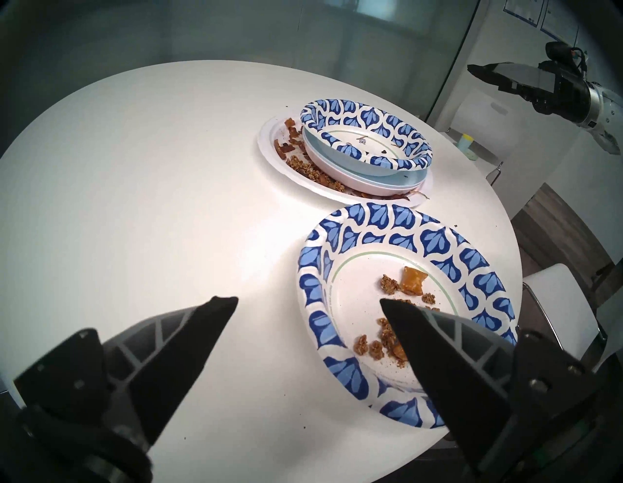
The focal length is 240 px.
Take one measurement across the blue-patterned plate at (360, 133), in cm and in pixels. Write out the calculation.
Actual span: about 16.9 cm
Opposite edges: (300, 117), (431, 161)
Apparent span = sqrt((431 - 300)^2 + (161 - 117)^2) = 138 px
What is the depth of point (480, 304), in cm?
19.3
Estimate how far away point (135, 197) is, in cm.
22.1
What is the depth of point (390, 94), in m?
1.337
